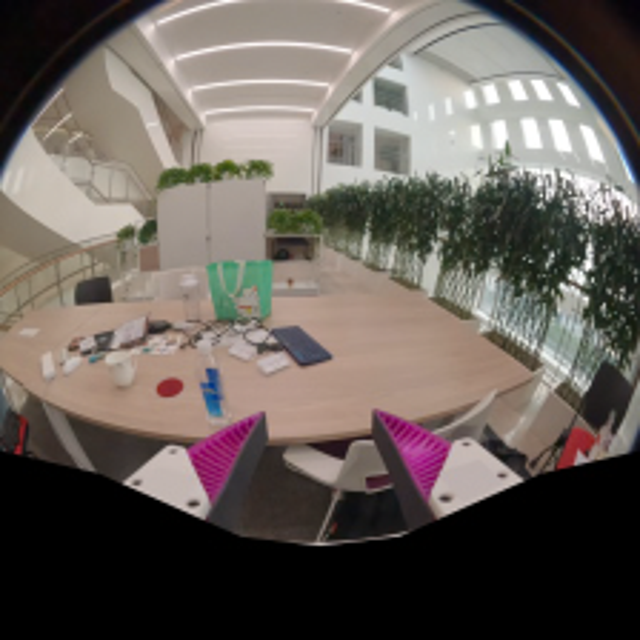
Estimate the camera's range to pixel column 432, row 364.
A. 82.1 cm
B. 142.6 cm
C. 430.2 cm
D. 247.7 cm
A
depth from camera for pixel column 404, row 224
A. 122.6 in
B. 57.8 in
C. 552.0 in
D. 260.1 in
A
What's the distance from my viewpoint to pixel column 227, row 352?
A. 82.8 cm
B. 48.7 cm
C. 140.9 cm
A
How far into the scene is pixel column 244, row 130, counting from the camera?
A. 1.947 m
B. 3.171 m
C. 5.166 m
C
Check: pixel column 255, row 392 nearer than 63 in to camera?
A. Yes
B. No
A
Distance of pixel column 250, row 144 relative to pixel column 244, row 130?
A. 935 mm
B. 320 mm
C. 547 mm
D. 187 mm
C
